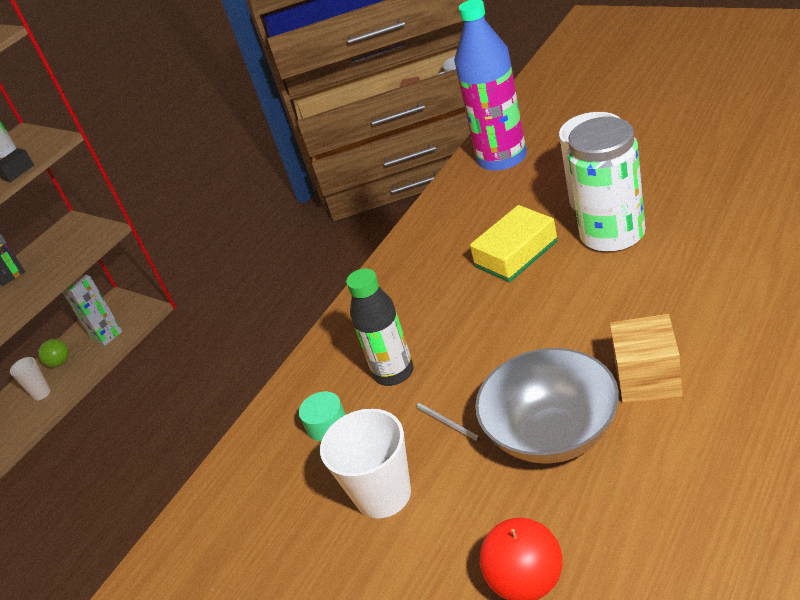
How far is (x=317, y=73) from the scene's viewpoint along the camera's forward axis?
2.532m

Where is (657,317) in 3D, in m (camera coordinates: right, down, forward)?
(0.248, 0.017, 0.917)

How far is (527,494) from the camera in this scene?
0.868 metres

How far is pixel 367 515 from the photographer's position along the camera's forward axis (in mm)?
891

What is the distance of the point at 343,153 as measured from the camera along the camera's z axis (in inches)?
100.18

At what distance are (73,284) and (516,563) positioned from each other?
194.3 cm

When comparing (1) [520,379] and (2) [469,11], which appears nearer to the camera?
(1) [520,379]

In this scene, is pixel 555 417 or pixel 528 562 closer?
pixel 528 562

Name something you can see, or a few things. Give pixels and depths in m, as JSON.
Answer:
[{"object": "cylinder", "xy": [320, 413], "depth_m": 0.971}, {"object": "sponge", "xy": [514, 243], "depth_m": 1.088}]

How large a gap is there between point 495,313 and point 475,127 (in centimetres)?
29.9

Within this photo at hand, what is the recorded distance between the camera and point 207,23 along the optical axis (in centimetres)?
412.7

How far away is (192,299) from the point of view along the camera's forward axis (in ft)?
8.648

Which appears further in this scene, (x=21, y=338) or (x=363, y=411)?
(x=21, y=338)

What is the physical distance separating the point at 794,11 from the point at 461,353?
2.603 feet

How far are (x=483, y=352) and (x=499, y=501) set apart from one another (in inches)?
7.75

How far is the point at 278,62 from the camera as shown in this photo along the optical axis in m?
2.332

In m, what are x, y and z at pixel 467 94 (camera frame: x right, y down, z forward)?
(0.086, -0.261, 1.209)

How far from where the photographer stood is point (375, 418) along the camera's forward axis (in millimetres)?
887
